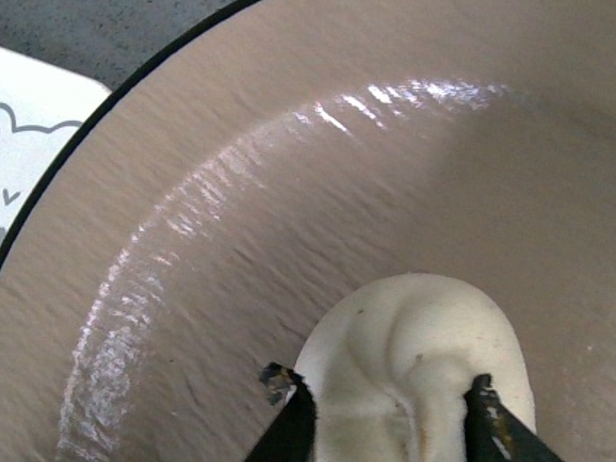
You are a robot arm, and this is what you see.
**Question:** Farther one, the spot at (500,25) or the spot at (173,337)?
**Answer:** spot at (173,337)

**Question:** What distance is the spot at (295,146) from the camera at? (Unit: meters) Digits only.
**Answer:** 0.158

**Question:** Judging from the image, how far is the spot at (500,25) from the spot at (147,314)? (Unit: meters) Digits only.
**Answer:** 0.115

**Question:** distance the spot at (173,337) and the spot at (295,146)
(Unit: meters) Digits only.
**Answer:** 0.062

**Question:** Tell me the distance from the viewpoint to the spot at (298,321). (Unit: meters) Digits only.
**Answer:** 0.149

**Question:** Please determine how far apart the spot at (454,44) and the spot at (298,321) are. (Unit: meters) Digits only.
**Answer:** 0.077

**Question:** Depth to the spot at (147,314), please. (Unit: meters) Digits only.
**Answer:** 0.161

